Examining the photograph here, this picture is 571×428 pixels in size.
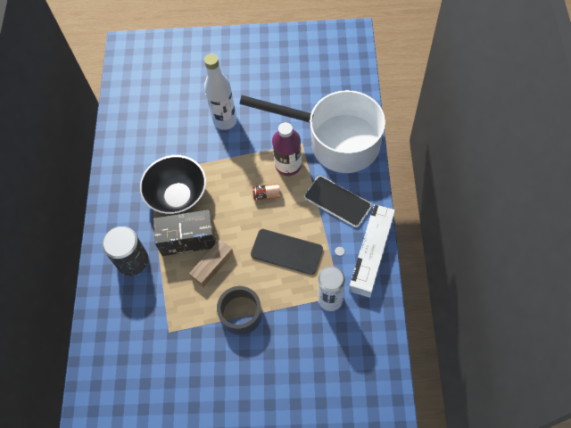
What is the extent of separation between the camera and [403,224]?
2.17 metres

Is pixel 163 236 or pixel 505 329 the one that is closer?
pixel 505 329

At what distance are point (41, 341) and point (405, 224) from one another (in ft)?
3.91

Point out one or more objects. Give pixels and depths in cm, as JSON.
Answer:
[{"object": "bottle", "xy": [286, 150], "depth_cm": 143.4}, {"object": "block", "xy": [211, 263], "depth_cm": 141.2}]

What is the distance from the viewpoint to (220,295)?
1360 millimetres

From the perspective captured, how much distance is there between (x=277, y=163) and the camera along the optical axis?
1.50 metres

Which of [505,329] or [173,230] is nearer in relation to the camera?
[505,329]

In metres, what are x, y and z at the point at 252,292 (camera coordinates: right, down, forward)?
(-0.068, 0.163, 1.360)

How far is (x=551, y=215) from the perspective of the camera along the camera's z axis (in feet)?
3.31

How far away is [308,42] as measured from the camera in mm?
1708

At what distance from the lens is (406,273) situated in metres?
2.09

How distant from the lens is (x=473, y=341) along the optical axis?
5.018ft

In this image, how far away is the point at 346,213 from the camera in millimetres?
1474

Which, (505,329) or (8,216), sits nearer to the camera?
(505,329)

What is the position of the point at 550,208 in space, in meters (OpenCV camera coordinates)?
(0.413, -0.009, 1.014)

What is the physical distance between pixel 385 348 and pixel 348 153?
43.0 cm

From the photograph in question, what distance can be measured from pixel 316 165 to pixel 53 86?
0.72 meters

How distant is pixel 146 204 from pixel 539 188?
34.24 inches
